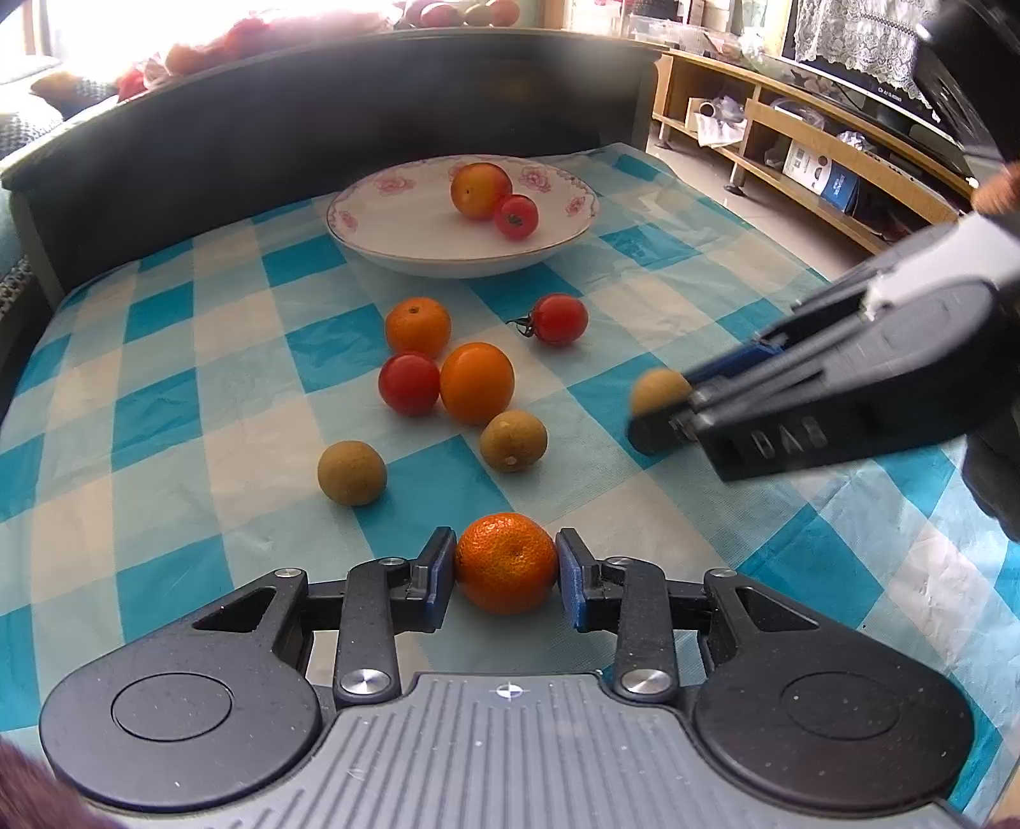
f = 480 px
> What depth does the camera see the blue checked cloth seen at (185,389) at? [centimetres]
Around 20.2 centimetres.
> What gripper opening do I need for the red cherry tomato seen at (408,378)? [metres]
About 0.025 metres across.
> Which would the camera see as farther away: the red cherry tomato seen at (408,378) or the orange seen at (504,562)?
My answer is the red cherry tomato.
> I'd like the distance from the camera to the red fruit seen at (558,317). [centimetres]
It's 21.8 centimetres away.
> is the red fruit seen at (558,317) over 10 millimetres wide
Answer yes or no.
Yes.
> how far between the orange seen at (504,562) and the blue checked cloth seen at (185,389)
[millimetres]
roughly 188 millimetres
